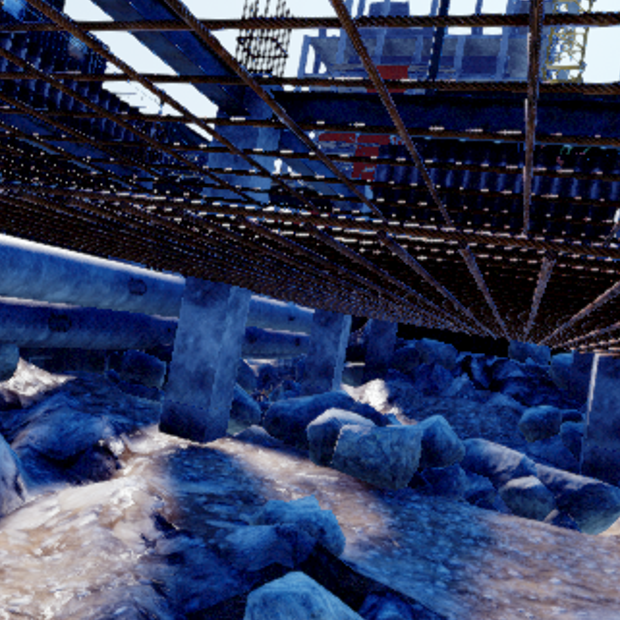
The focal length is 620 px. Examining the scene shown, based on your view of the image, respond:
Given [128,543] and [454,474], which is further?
[454,474]

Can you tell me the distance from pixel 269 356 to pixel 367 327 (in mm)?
3165

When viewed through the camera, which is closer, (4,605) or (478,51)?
(4,605)

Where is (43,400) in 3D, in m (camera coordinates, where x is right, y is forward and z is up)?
(-3.31, 7.57, -1.12)

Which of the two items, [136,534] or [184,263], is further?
[184,263]

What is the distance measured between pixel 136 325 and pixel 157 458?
399 centimetres

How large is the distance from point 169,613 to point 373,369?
13.7 m

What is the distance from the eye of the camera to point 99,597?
3.18 m

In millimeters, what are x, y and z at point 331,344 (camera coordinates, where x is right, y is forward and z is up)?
(390, 11916, -650)

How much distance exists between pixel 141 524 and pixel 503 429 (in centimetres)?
1005

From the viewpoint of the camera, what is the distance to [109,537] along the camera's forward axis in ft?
13.3

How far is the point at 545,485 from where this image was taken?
26.5 feet

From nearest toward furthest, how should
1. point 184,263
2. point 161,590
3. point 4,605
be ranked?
point 4,605 → point 161,590 → point 184,263

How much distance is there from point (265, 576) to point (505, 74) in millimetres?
66206

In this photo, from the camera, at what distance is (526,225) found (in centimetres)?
363

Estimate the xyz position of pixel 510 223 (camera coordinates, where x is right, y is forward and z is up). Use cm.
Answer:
(583, 1821, 256)

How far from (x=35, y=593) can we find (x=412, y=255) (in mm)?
2738

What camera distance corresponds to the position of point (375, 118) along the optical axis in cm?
703

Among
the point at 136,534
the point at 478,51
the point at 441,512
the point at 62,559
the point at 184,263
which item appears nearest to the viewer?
the point at 62,559

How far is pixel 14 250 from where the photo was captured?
6.60 meters

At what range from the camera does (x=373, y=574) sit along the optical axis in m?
4.00

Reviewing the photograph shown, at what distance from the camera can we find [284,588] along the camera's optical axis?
2.50 m

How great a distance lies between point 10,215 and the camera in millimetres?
3068
